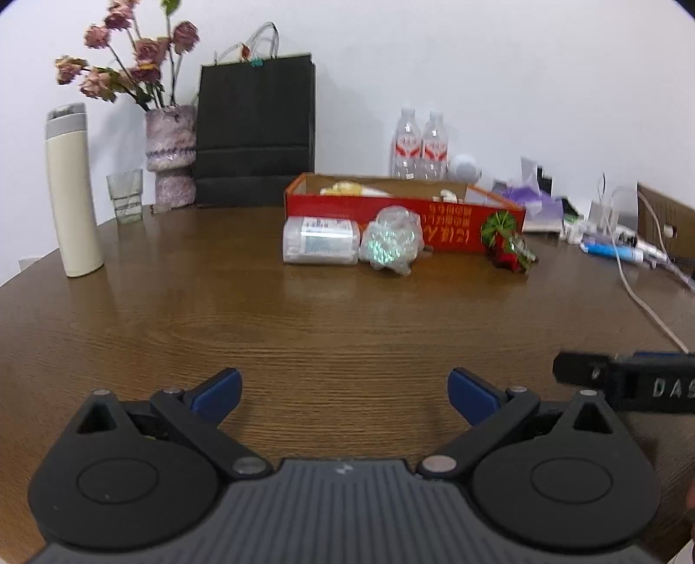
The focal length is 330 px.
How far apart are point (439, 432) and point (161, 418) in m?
0.144

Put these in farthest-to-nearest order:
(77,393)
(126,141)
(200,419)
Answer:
1. (126,141)
2. (77,393)
3. (200,419)

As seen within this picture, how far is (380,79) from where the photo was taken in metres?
0.642

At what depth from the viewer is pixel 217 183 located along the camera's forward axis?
636mm

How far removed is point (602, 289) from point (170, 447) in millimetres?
491

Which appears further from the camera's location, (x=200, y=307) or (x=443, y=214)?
(x=443, y=214)

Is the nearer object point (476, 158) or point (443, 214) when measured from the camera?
point (443, 214)

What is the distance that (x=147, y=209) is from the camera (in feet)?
2.204

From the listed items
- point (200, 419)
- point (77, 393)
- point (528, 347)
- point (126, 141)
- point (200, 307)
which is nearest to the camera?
point (200, 419)

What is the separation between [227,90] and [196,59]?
210 millimetres

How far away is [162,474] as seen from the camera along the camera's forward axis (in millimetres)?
50

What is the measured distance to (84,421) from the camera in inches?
2.46

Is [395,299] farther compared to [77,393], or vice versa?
[395,299]

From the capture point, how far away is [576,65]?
0.571 m

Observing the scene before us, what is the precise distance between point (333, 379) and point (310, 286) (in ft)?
0.442

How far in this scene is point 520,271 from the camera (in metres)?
0.379

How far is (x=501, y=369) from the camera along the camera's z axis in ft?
0.697

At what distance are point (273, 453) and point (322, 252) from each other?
239mm

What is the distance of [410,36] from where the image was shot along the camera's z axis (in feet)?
1.919

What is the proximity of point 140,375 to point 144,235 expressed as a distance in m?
0.386

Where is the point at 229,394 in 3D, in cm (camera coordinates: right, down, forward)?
(-4.9, 4.3, 12.4)

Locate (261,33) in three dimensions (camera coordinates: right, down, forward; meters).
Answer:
(-0.204, -0.620, 0.577)

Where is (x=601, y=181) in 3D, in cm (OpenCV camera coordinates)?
(78.3, -33.8, 72.2)
